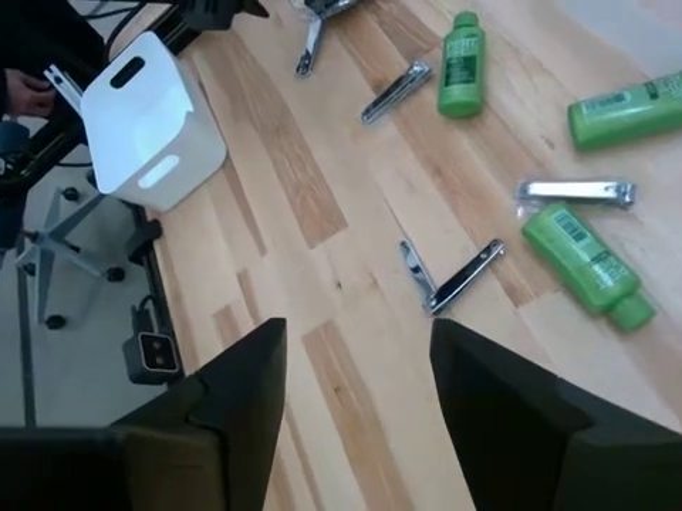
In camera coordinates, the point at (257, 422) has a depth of 8 centimeters.
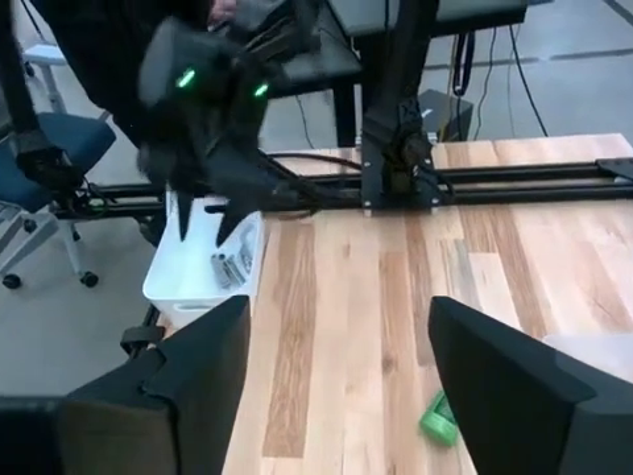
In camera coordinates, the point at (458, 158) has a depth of 80 centimeters.
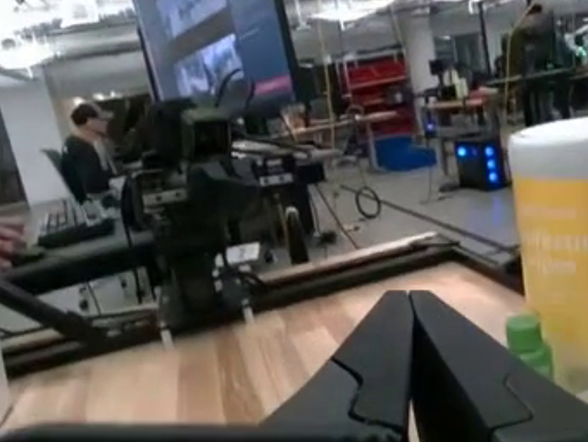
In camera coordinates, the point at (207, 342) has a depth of 71 centimeters.
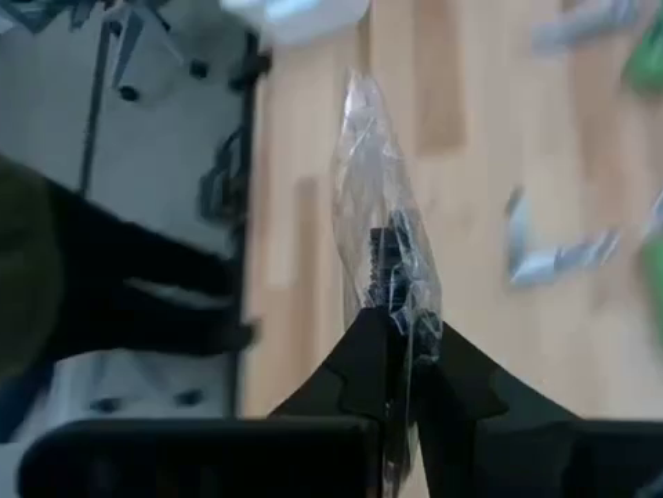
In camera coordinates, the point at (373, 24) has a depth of 47 centimeters.
